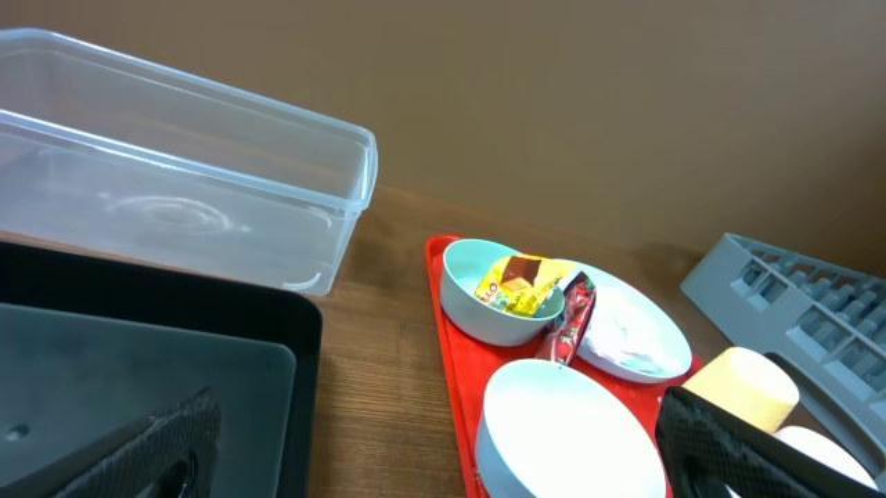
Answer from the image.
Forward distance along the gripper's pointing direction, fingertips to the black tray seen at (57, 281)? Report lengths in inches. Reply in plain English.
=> 6.6 in forward.
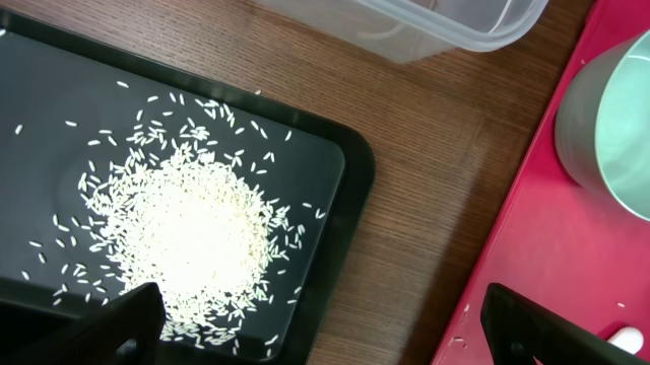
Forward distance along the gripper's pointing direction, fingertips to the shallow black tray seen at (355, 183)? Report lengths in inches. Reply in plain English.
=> 4.9 in forward.
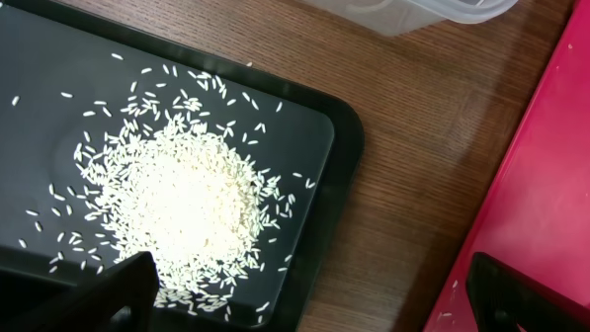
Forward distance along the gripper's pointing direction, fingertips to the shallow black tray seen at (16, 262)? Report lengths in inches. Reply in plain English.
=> 3.4 in forward.
